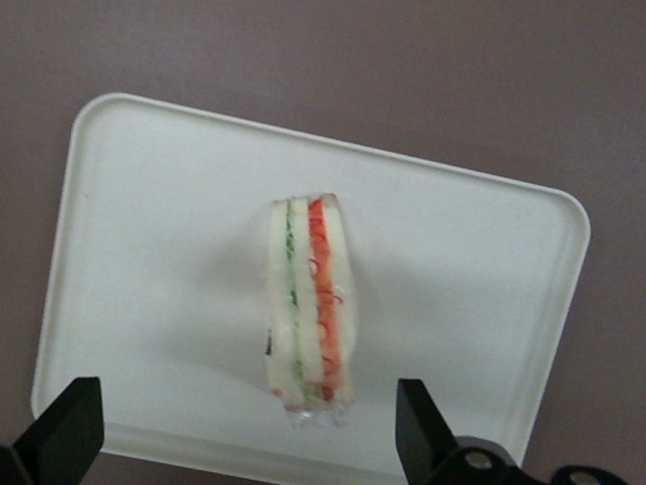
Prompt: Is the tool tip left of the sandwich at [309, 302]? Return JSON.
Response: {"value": true}

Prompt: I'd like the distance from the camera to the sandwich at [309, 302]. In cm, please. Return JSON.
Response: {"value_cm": 30.8}

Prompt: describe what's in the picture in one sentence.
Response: a wrapped sandwich with green and red fillings sits on a white tray on a brownish surface, with two black gripper fingers at the bottom of the view.

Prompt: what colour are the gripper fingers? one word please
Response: black

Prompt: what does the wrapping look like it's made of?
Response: clear plastic film

